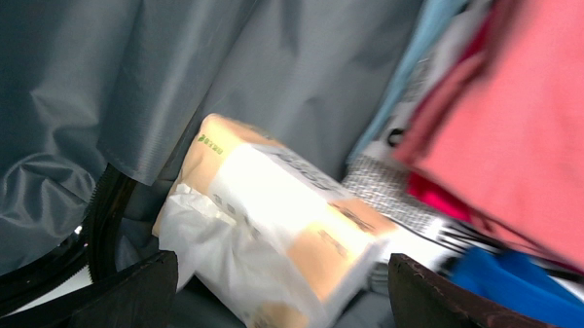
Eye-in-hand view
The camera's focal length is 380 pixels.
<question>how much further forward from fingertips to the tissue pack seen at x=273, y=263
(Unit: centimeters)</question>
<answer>3.6 centimeters</answer>
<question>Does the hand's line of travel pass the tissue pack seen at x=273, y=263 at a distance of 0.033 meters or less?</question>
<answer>No</answer>
